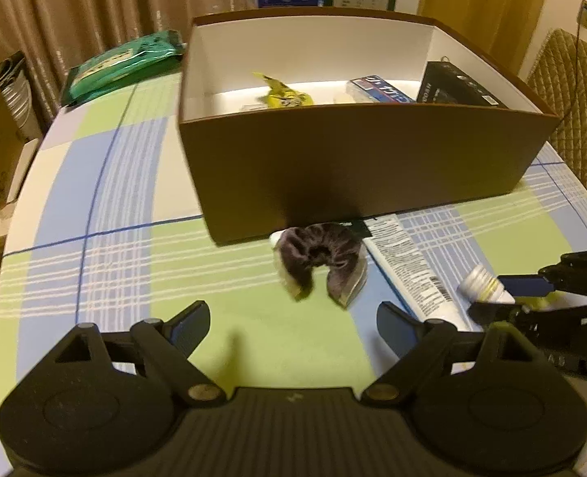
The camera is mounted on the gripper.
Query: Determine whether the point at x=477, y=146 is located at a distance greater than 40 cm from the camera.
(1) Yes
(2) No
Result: (2)
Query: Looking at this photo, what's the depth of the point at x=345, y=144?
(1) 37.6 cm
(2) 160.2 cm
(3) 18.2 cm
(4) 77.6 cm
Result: (3)
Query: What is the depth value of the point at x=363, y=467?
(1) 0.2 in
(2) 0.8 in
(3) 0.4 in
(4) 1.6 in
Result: (4)
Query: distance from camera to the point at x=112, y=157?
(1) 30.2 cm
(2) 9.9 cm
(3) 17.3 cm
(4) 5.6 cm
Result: (1)
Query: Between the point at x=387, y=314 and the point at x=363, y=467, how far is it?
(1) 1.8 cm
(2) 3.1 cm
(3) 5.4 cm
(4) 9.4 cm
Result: (4)
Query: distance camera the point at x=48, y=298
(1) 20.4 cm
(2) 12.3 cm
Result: (1)
